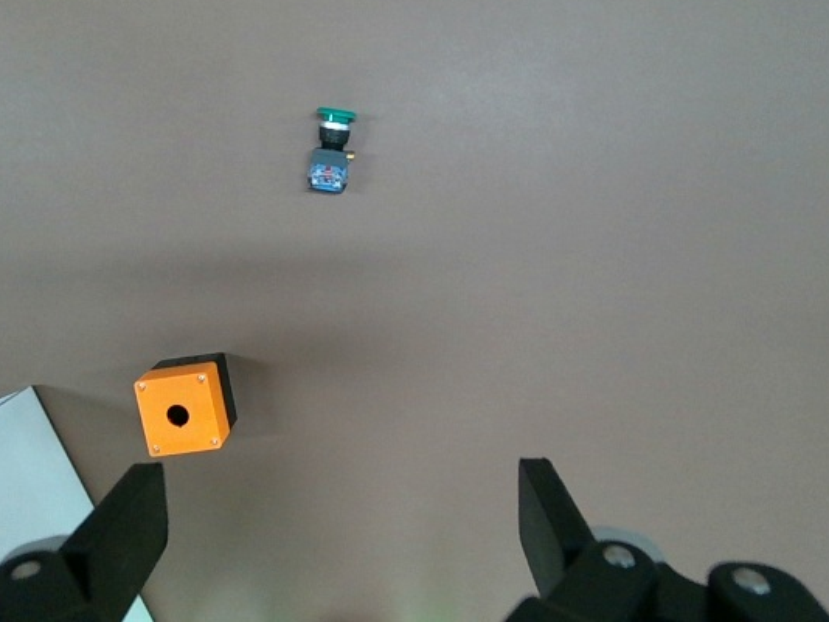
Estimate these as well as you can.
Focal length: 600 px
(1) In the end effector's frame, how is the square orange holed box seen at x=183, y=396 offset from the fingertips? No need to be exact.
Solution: left by 174 millimetres, then down by 124 millimetres, then forward by 396 millimetres
